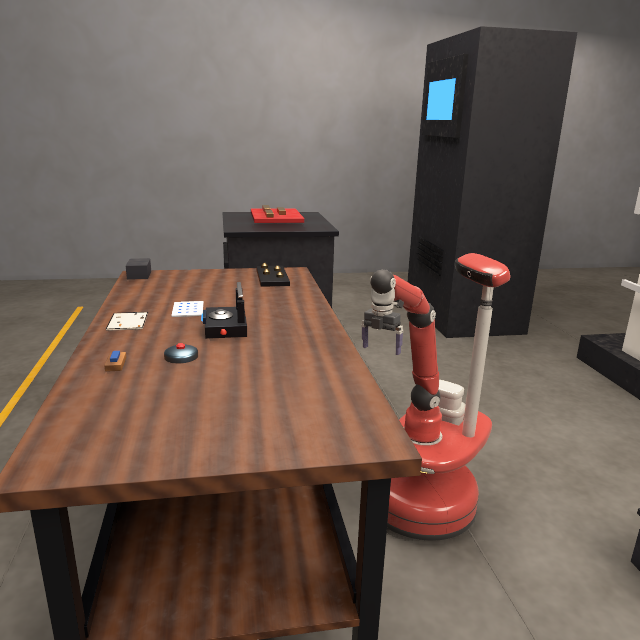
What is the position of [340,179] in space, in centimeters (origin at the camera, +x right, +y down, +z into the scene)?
(21.5, -147.2, 578.3)

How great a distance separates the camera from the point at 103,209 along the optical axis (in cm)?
547.5

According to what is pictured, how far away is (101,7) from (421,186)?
325.1 cm

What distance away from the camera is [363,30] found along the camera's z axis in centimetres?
533.3

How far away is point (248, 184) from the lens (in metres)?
5.64

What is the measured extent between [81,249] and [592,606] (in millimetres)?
5235

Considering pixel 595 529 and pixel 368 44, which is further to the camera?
pixel 368 44

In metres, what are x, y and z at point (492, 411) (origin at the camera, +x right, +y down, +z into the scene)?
(1.022, 0.542, 3.270)

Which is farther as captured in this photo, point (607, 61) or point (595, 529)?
point (607, 61)

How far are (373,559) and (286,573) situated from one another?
347 millimetres

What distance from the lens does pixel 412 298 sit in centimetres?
186.6

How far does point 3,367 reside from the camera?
12.006 ft

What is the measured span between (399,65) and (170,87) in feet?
7.38

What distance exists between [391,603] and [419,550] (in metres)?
0.30

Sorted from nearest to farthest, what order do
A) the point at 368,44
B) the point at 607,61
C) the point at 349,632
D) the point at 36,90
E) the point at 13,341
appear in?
the point at 349,632, the point at 13,341, the point at 36,90, the point at 368,44, the point at 607,61

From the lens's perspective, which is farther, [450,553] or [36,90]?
[36,90]

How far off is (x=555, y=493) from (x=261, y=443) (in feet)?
5.89

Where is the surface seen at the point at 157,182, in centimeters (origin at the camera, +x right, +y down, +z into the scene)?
(-161.3, -136.5, 547.7)

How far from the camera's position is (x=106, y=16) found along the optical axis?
16.162 ft

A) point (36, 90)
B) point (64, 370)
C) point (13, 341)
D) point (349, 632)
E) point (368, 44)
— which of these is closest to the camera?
point (64, 370)

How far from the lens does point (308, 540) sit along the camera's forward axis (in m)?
1.80

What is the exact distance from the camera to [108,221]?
552.2 cm

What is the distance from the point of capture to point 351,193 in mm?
5853
